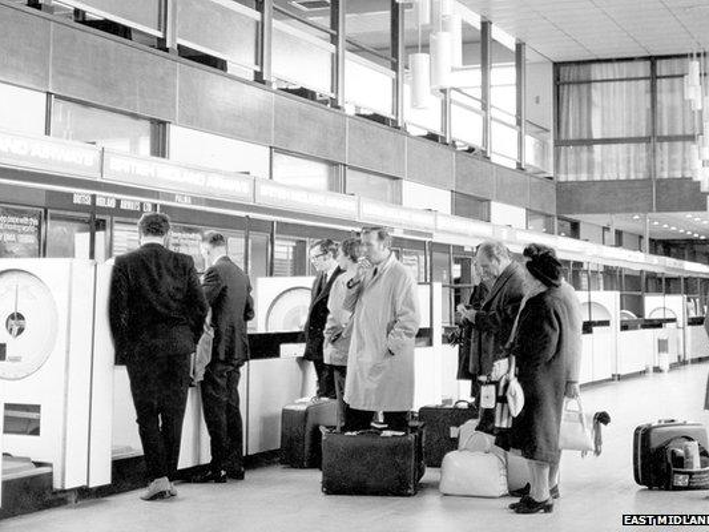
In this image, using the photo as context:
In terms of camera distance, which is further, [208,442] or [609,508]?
[208,442]

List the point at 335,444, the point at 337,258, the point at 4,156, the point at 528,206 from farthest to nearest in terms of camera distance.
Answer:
the point at 528,206 → the point at 337,258 → the point at 335,444 → the point at 4,156

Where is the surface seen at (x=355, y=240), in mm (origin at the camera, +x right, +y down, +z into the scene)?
(9, -178, 7262)

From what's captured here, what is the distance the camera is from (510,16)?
18.4m

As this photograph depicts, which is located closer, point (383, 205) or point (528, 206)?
point (383, 205)

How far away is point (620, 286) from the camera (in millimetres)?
19659

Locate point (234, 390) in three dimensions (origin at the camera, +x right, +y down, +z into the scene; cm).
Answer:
(-77, 80, 681)

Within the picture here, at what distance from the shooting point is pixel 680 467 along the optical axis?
20.4 ft

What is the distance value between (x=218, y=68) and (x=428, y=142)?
17.4ft

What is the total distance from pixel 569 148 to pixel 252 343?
50.9ft

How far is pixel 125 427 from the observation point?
20.8 ft

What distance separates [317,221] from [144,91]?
9.98ft

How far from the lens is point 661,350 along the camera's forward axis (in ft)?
60.6

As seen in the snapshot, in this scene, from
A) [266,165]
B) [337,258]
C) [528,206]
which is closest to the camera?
[337,258]

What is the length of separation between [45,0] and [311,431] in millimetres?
4472

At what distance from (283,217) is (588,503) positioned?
306cm

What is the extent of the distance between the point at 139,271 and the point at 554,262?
2.28m

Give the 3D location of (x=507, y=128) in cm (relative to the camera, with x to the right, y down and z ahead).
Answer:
(282, -254, 1947)

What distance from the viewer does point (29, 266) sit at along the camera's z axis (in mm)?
5884

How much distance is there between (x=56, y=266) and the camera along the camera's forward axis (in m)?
5.83

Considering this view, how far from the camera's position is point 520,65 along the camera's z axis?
20.2m

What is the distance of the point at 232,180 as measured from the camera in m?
7.00

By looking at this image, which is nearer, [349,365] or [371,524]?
[371,524]
